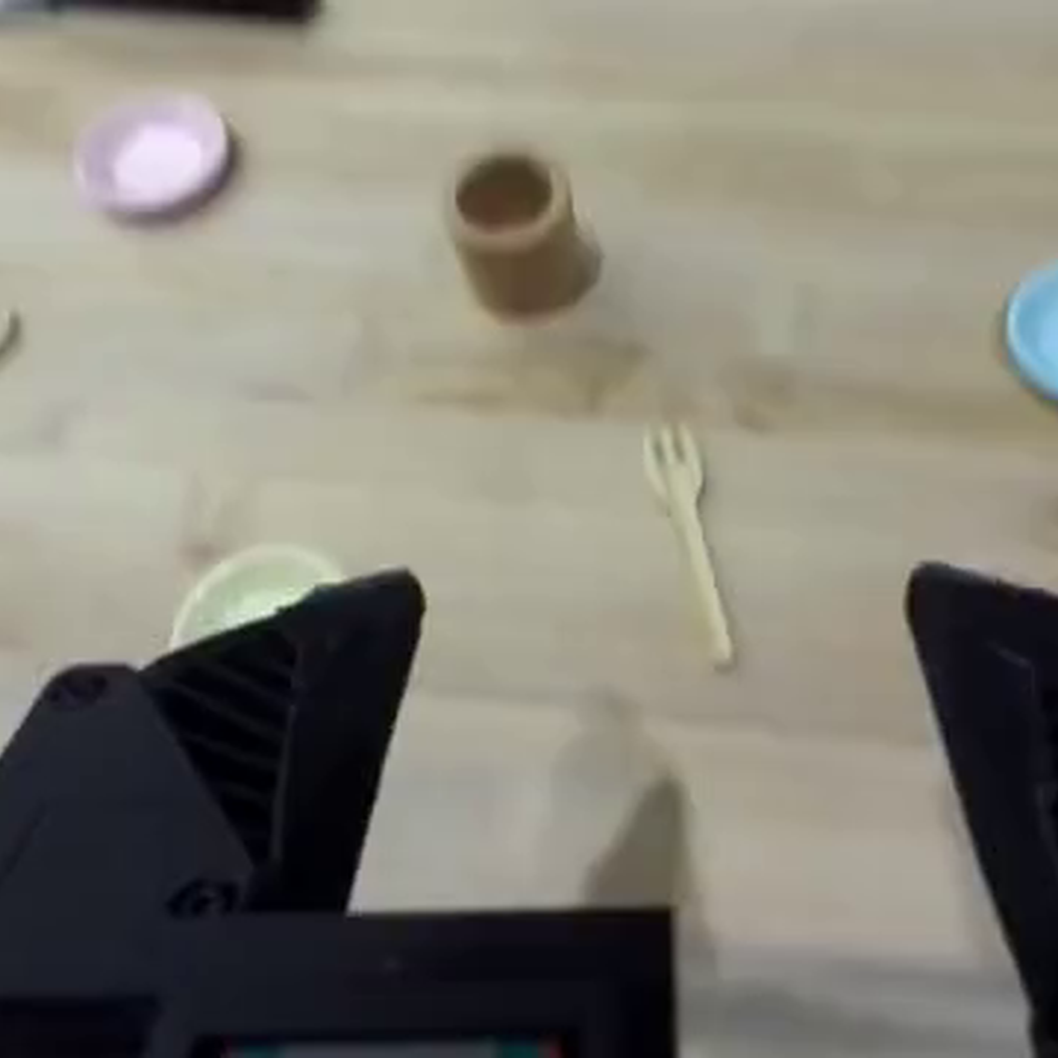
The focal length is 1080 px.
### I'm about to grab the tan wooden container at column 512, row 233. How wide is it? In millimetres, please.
57 millimetres

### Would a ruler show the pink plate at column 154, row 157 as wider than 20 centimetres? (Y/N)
N

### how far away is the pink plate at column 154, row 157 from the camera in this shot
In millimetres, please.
567 millimetres

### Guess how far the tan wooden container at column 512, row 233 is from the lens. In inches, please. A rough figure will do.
18 inches

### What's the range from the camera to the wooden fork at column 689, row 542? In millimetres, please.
461 millimetres

